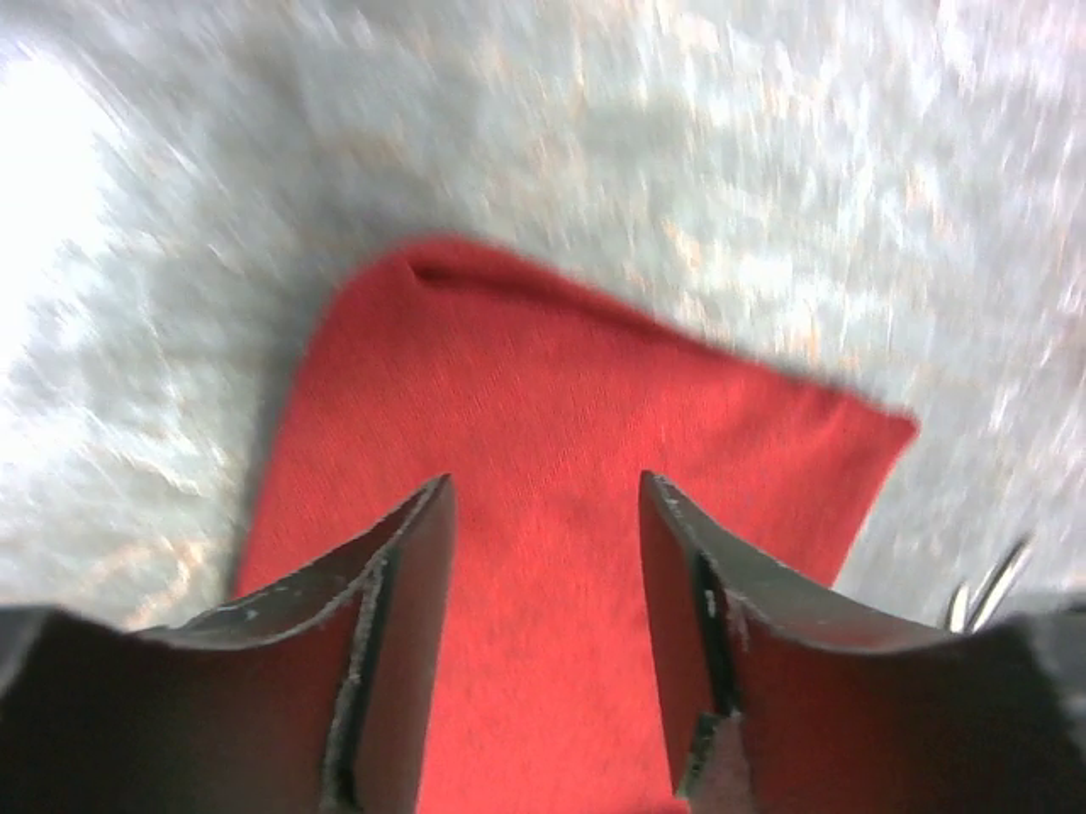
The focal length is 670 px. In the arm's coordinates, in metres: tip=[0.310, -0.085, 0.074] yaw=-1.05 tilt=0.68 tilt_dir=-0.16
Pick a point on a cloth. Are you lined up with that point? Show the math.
Cloth: at (459, 360)
Going straight down, the gripper lands at: (451, 405)
Error right in the image ≈ 0.003 m
Error up in the image ≈ 0.015 m
Image right, in the arm's axes = (cos(yaw), sin(yaw)) = (cos(-1.05), sin(-1.05)) = (0.498, -0.867)
Image up, in the arm's axes = (-sin(yaw), cos(yaw)) = (0.867, 0.498)
Move = error right · image right + error up · image up = 0.003 · (0.498, -0.867) + 0.015 · (0.867, 0.498) = (0.014, 0.005) m
Target = tip + move = (0.310, -0.085) + (0.014, 0.005) = (0.324, -0.080) m
Length of the move = √(0.014² + 0.005²) = 0.015 m
Lined up (within 0.02 m)? 0.015 < 0.02, so yes
